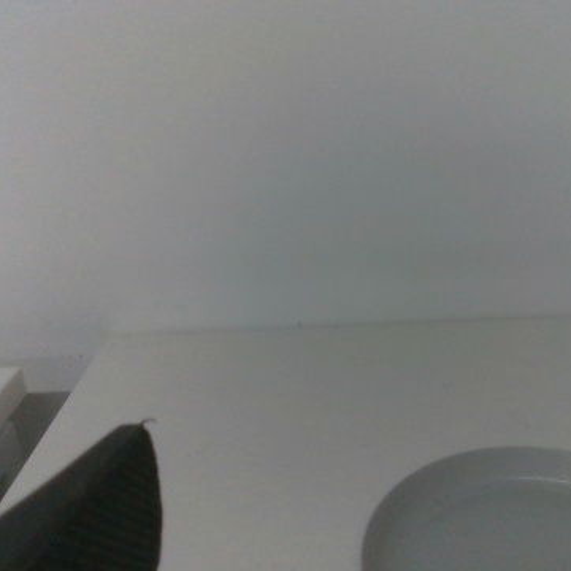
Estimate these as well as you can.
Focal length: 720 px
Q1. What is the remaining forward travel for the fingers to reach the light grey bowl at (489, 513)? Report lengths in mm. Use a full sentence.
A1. Along where the gripper points, the separation between its tips and the light grey bowl at (489, 513) is 237 mm.

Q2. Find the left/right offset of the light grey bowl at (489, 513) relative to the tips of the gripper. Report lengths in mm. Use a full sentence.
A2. The sideways correction needed to align the end effector with the light grey bowl at (489, 513) is 74 mm right.

